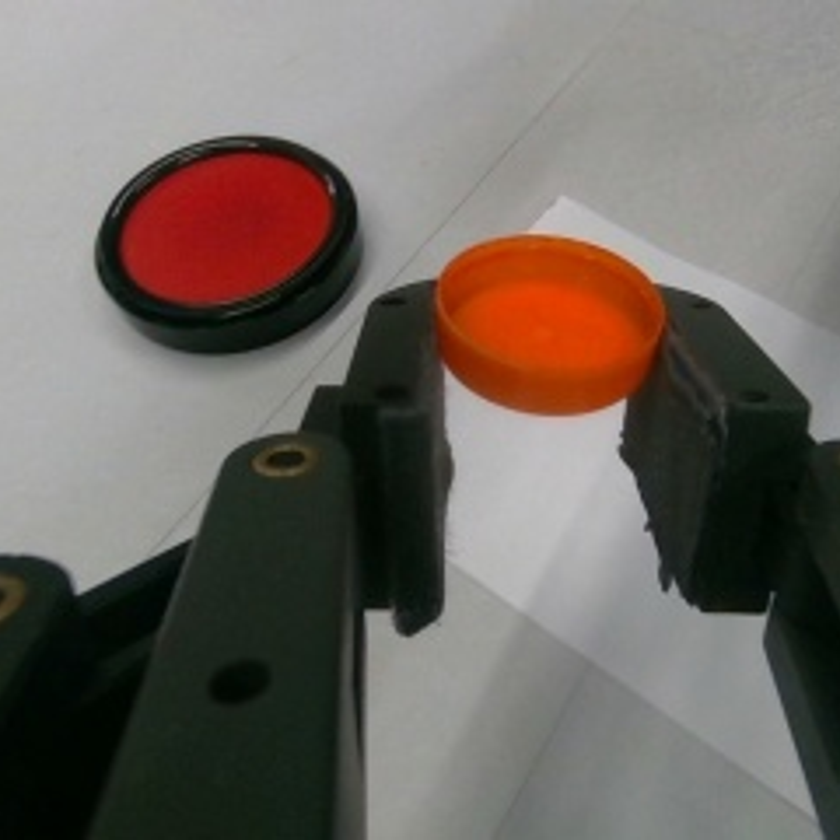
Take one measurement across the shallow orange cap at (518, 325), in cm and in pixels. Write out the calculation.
Physical span: about 2.5 cm
Edges: (439, 325), (663, 325)
Span in the image = 663 - 439 = 224 px
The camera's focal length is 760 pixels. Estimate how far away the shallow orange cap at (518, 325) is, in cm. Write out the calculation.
Depth = focal length * physical span / span in the image = 760 * 2.5 / 224 = 8.5 cm
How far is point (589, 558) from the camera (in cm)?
16.3
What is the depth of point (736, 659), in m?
0.151
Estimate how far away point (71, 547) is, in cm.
16.6
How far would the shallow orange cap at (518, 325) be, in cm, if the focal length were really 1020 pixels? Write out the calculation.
Depth = focal length * physical span / span in the image = 1020 * 2.5 / 224 = 11.4 cm
